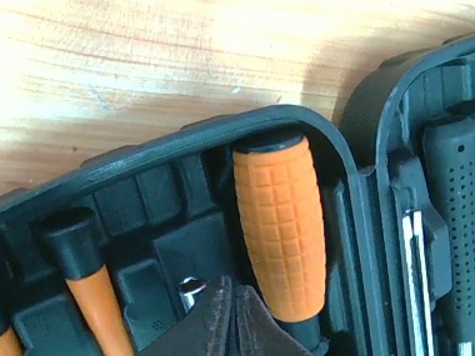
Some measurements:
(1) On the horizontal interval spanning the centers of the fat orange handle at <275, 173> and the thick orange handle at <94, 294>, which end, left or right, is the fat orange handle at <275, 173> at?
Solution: right
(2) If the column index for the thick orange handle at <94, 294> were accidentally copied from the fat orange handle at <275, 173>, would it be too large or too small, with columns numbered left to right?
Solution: too large
